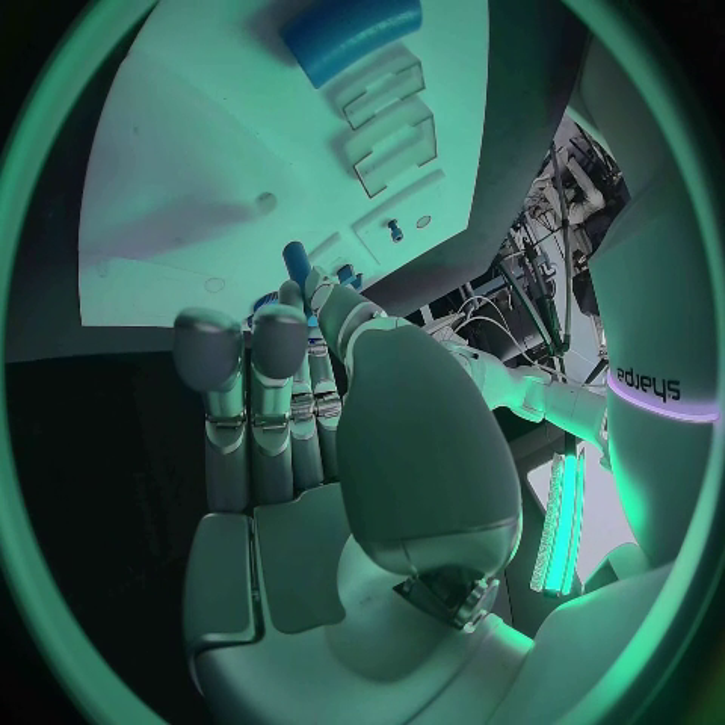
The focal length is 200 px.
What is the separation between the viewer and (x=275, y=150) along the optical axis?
0.10 m

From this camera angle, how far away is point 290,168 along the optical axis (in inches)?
4.72

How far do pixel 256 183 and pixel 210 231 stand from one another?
51mm

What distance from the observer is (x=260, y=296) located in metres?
0.25

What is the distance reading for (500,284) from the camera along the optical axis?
3.971ft

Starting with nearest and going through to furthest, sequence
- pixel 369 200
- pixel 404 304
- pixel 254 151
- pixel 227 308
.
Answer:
pixel 254 151
pixel 369 200
pixel 227 308
pixel 404 304

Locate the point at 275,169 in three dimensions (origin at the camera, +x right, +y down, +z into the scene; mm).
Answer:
(-59, -111, 115)

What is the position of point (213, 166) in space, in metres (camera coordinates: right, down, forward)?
(-0.092, -0.100, 0.087)

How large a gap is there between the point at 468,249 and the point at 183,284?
51.4 centimetres

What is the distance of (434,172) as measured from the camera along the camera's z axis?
0.553 ft

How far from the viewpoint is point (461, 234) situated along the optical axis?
321 mm

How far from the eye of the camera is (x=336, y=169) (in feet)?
0.45

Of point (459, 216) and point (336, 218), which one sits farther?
point (459, 216)

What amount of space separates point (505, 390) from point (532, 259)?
516 mm

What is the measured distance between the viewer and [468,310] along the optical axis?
129.4cm

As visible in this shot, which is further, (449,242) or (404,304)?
(404,304)

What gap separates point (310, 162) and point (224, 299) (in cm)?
16.9

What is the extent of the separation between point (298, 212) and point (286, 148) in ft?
0.19

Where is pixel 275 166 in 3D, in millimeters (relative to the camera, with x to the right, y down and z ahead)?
(-58, -111, 113)

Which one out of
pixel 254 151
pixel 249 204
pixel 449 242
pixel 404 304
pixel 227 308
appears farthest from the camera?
pixel 404 304

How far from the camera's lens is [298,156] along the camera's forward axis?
11.4 centimetres

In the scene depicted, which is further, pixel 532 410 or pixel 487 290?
pixel 487 290

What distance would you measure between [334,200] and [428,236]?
0.18 meters
